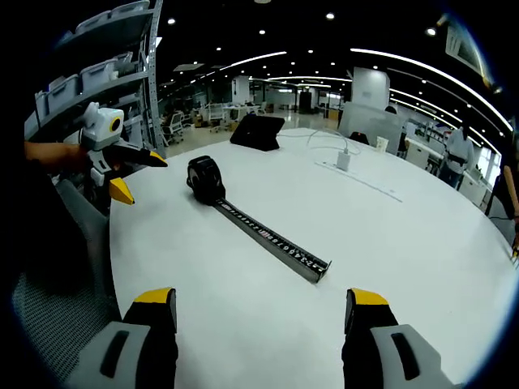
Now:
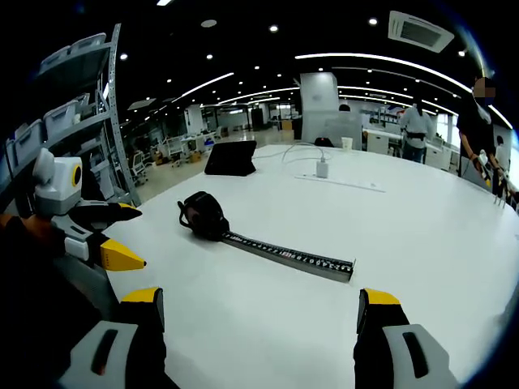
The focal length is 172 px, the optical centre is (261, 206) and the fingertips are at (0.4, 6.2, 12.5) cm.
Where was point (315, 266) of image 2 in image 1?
[287, 254]
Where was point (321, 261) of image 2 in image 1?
[295, 251]
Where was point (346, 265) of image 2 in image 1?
[319, 265]
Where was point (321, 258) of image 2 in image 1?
[297, 249]
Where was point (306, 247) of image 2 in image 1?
[290, 233]
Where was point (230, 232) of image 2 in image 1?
[224, 199]
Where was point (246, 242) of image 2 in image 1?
[233, 212]
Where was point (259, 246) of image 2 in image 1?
[244, 219]
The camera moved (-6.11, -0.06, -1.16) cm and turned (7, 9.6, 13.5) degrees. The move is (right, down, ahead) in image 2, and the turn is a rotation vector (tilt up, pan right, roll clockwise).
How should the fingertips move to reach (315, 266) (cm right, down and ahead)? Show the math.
In image 1: (287, 254)
Lens distortion: too large to triangulate
Depth by eye ≈ 22.2 cm
Right of the camera ≈ 7.6 cm
Down from the camera ≈ 8.4 cm
From the fingertips = (right, down, depth) − fingertips = (7.6, 8.4, 22.2) − (0.4, 6.2, 12.5) = (7.2, 2.2, 9.7) cm
Between the fingers? no
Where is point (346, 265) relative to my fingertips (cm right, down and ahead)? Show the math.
In image 1: (319, 265)
Lens distortion: too large to triangulate
Depth by eye ≈ 20.9 cm
Right of the camera ≈ 11.8 cm
Down from the camera ≈ 8.3 cm
From the fingertips = (right, down, depth) − fingertips = (11.8, 8.3, 20.9) − (0.4, 6.2, 12.5) = (11.4, 2.1, 8.4) cm
Between the fingers? no
